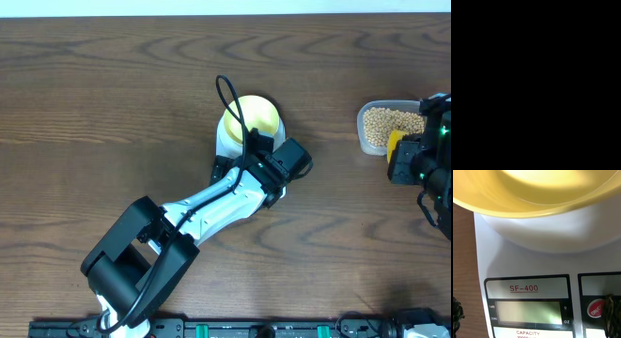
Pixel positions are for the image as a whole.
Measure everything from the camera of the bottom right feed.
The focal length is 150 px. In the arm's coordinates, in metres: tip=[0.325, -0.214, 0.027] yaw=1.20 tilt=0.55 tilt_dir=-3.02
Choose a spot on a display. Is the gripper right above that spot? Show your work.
Display: pixel (521, 315)
Where the gripper would land: (537, 301)
Error right in the image ≈ -0.013 m
Error up in the image ≈ -0.014 m
Image right, in the arm's axes = (cos(yaw), sin(yaw)) = (cos(1.20), sin(1.20)) = (0.362, 0.932)
Image up, in the arm's axes = (-sin(yaw), cos(yaw)) = (-0.932, 0.362)
Move = error right * image right + error up * image up = -0.013 * (0.362, 0.932) + (-0.014) * (-0.932, 0.362) = (0.008, -0.017) m
Target = tip + move = (0.325, -0.214) + (0.008, -0.017) = (0.333, -0.231) m
Distance to move = sqrt(0.008^2 + (-0.017)^2) = 0.019 m
Lined up (within 0.02 m)? 0.019 < 0.02, so yes
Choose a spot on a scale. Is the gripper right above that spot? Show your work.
Scale: pixel (531, 263)
Where the gripper would land: (537, 301)
Error right in the image ≈ -0.004 m
Error up in the image ≈ 0.027 m
Image right, in the arm's axes = (cos(yaw), sin(yaw)) = (cos(1.20), sin(1.20)) = (0.362, 0.932)
Image up, in the arm's axes = (-sin(yaw), cos(yaw)) = (-0.932, 0.362)
Move = error right * image right + error up * image up = -0.004 * (0.362, 0.932) + 0.027 * (-0.932, 0.362) = (-0.027, 0.006) m
Target = tip + move = (0.325, -0.214) + (-0.027, 0.006) = (0.298, -0.208) m
Distance to move = sqrt((-0.027)^2 + 0.006^2) = 0.028 m
Lined up (within 0.02 m)? 0.028 >= 0.02, so no
